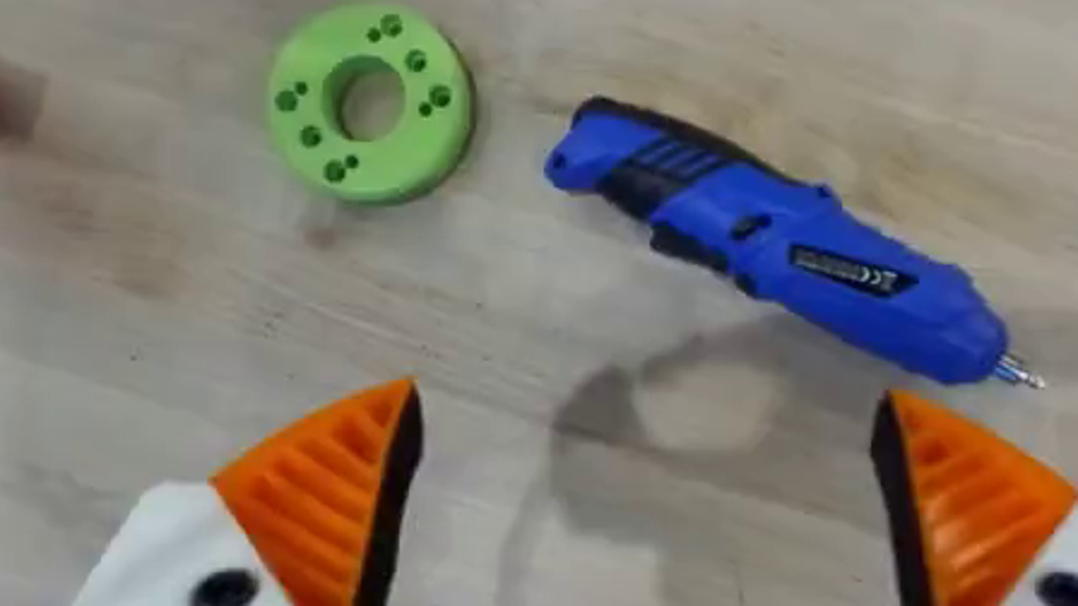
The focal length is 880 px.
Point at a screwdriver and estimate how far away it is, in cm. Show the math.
Position in the image: (751, 224)
Opposite edges: (566, 136), (1007, 346)
Size in the image = sqrt((1007 - 566)^2 + (346 - 136)^2) = 488 px
True size: about 19.8 cm
Depth = focal length * true size / size in the image = 880 * 19.8 / 488 = 35.7 cm
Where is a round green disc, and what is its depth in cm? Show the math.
Position in the image: (357, 37)
Opposite edges: (268, 113), (469, 95)
Size in the image = sqrt((469 - 268)^2 + (113 - 95)^2) = 202 px
True size: about 9.0 cm
Depth = focal length * true size / size in the image = 880 * 9.0 / 202 = 39.2 cm
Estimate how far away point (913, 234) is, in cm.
39.2
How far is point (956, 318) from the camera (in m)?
0.35
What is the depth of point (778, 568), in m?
0.39
